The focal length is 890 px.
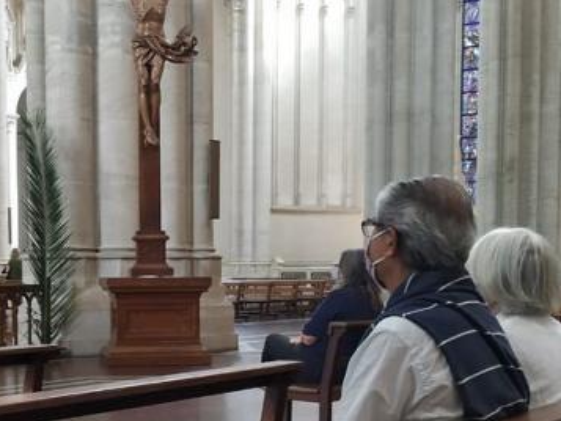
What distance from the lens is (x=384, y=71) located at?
14864mm

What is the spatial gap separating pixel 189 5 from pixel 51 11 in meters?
1.73

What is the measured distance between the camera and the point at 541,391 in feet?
8.46

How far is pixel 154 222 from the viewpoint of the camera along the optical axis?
9551 mm

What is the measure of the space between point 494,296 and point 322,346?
281 centimetres

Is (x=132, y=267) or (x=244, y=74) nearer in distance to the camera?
(x=132, y=267)

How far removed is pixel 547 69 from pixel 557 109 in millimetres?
1059

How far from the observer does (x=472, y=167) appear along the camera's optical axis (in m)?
31.7

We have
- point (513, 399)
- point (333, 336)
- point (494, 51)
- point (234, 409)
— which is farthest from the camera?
point (494, 51)

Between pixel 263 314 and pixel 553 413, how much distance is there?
58.1ft

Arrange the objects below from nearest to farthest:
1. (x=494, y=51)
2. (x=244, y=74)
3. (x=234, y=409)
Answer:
(x=234, y=409) → (x=494, y=51) → (x=244, y=74)

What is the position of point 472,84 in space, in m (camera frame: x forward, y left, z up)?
(31.84, -6.56, 4.35)

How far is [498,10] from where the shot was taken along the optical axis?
14.4 meters

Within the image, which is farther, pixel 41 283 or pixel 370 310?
pixel 41 283

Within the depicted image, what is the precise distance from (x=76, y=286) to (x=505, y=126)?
7.57m

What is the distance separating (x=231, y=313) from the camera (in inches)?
453

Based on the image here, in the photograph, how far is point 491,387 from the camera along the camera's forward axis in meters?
2.18

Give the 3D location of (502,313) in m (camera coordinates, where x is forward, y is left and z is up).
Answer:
(2.67, -0.64, -0.30)

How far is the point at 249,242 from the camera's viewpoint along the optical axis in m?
27.8

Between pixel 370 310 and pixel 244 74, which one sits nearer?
pixel 370 310

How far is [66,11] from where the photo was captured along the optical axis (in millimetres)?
10644

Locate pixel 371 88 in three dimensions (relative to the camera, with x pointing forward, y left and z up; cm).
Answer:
(1497, -148, 200)

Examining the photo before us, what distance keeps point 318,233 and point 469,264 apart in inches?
1115
